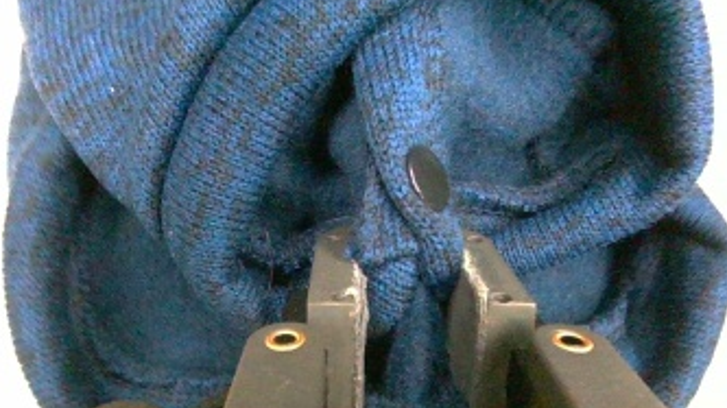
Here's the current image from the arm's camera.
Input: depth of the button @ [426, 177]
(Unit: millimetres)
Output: 90 mm
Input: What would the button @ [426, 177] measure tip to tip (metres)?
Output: 0.012 m
